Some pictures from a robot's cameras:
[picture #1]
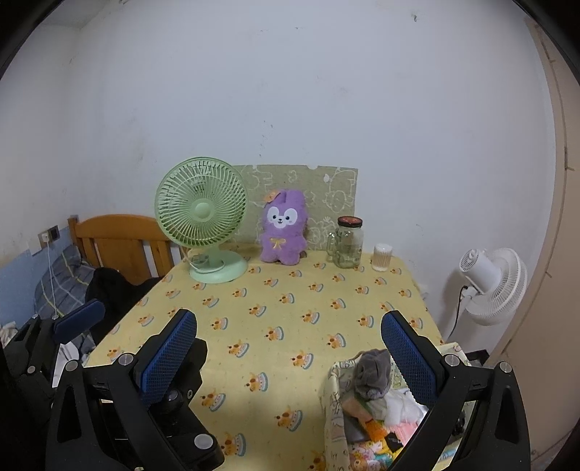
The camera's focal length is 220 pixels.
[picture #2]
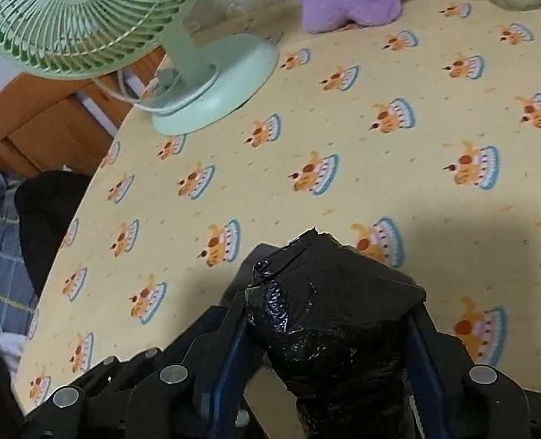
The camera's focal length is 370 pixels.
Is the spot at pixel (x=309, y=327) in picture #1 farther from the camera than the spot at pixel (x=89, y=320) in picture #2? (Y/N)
Y
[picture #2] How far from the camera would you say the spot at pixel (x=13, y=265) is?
0.786 meters
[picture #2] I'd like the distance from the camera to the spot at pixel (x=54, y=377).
0.284 meters
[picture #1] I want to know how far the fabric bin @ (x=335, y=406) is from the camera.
0.179 meters
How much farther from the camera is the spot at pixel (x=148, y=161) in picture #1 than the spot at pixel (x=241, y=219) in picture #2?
0.404 meters
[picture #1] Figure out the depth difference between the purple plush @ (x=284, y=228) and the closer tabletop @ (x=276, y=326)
0.202 meters
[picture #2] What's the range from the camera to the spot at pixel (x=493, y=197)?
0.199 meters
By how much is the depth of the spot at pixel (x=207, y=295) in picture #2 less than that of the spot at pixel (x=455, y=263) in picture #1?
0.435 meters
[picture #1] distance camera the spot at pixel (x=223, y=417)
0.240 meters
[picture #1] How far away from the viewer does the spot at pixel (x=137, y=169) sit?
0.704 meters
